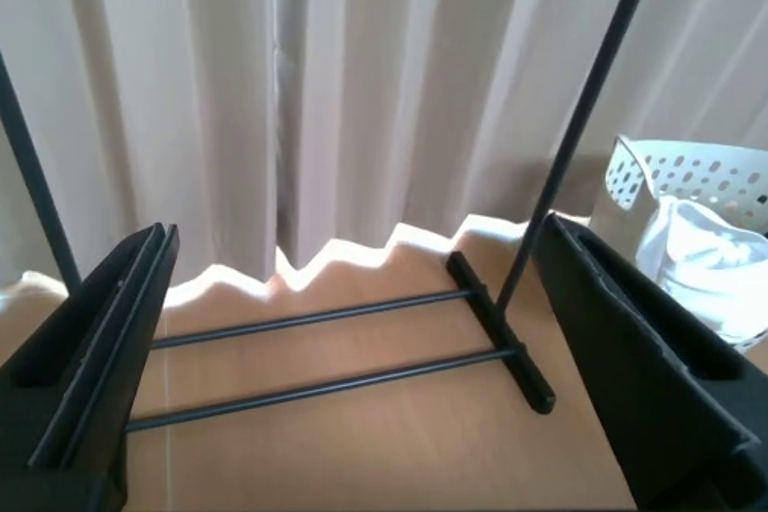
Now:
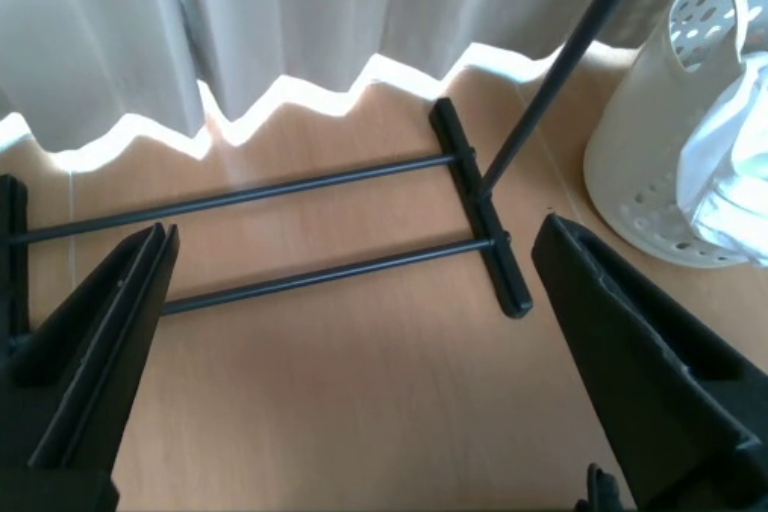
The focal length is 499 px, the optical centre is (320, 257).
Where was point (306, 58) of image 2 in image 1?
[354, 221]
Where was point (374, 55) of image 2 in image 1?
[399, 223]
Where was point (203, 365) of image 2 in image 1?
[280, 454]
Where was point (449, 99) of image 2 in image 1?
[459, 251]
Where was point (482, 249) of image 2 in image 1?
[504, 357]
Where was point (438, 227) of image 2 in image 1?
[465, 345]
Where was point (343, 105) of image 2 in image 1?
[378, 258]
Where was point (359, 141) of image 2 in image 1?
[393, 284]
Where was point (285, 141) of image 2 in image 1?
[335, 284]
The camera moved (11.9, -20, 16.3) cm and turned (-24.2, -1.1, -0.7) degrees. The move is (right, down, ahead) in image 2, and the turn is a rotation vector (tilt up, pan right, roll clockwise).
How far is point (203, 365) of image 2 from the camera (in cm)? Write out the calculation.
In image 1: (280, 454)
Lens distortion: small
Without the rotation = (280, 454) rotated by (24.2, 1.1, 0.7) degrees = (291, 233)
Parallax in y = 233 - 365 = -132 px
Pixels from centre = 233 - 257 = -24 px
Depth = (focal length × move down - pixels from centre × move ahead) / parallax = (499 × (-20) - (-24) × 16.3) / (-132) = (-9980 - (-391.2)) / (-132) = -9588.8 / (-132) = 72.6 cm
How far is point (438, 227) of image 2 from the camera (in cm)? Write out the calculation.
In image 1: (465, 345)
Lens distortion: small
Without the rotation = (465, 345) rotated by (24.2, 1.1, 0.7) degrees = (478, 133)
Parallax in y = 133 - 227 = -94 px
Pixels from centre = 133 - 257 = -124 px
Depth = (focal length × move down - pixels from centre × move ahead) / parallax = (499 × (-20) - (-124) × 16.3) / (-94) = (-9980 - (-2021.2)) / (-94) = -7958.8 / (-94) = 84.7 cm
